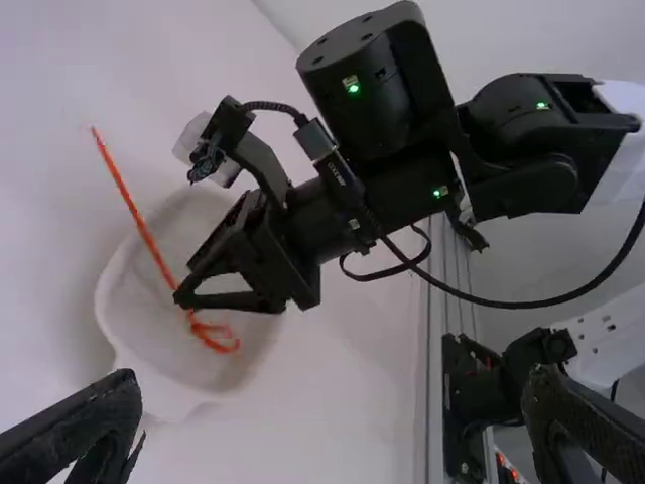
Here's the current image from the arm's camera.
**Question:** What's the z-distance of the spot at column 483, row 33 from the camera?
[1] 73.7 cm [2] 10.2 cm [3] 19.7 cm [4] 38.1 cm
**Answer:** 1

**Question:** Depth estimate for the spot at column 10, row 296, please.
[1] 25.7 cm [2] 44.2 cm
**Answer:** 1

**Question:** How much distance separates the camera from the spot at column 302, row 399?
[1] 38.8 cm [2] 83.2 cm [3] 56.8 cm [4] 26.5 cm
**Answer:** 1

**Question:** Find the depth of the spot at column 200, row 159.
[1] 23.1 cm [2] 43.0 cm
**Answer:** 1

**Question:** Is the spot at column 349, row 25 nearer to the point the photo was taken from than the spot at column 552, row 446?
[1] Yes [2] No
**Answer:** 2

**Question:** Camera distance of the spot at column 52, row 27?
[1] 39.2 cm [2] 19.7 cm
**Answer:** 1

